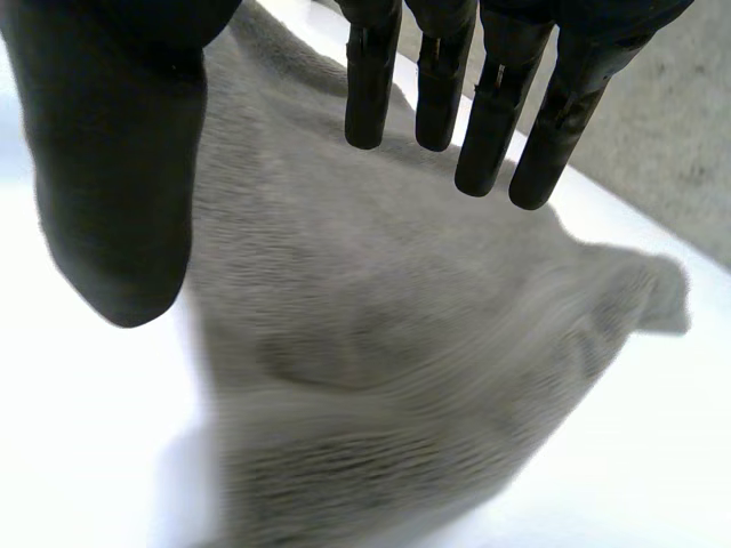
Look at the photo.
- nearest pick (pixel (675, 114), pixel (675, 372)): pixel (675, 372)
- distance camera to pixel (724, 386): 0.360 metres
- more distant of pixel (706, 158) / pixel (656, 454): pixel (706, 158)
- true distance pixel (724, 386) to pixel (519, 142): 0.407 metres
- estimated depth of pixel (519, 142): 0.648 metres
